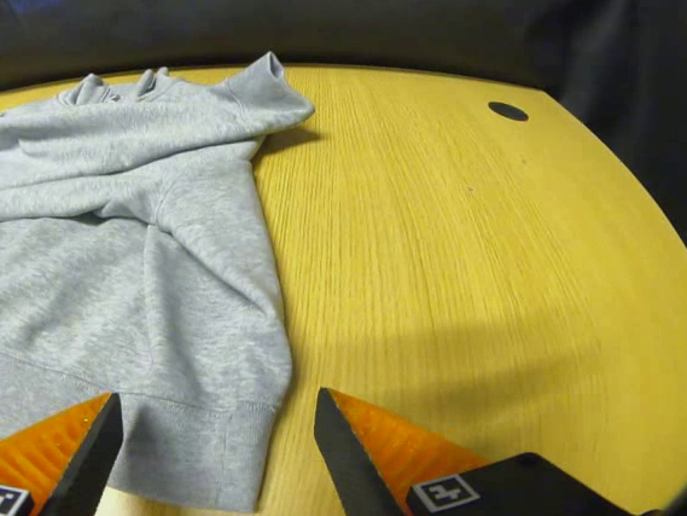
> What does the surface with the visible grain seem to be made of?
Light wood or wood veneer
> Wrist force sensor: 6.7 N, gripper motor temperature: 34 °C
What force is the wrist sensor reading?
The wrist force sensor reads 6.7 N.
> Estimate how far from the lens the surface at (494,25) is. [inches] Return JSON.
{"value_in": 19.5}
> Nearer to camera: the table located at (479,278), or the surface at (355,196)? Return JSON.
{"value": "table located at (479,278)"}
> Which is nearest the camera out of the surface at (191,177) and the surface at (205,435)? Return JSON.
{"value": "surface at (205,435)"}
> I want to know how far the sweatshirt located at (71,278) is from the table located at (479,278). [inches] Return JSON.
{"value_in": 10.2}
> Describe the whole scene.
A grey sweatshirt lies on the left side of a yellowish wooden table, with its sleeves folded across it. The right side of the table is mostly bare apart from a dark round spot near the far corner, and there is dark material behind the table. Two orange and black gripper fingers reach in from the bottom of the view.
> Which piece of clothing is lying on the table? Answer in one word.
Sweatshirt
